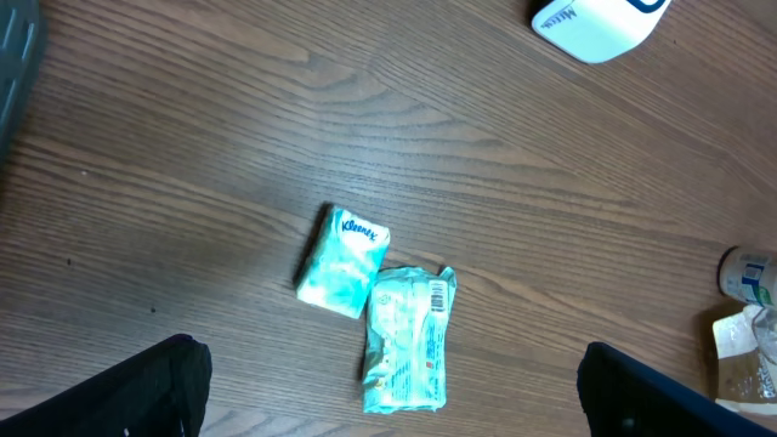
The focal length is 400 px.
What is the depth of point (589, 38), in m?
0.343
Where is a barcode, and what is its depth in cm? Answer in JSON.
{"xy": [438, 285], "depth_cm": 33.2}
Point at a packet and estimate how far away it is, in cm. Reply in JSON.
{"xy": [410, 296], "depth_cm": 32.2}
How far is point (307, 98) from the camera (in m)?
0.305
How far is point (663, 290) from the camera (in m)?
0.457
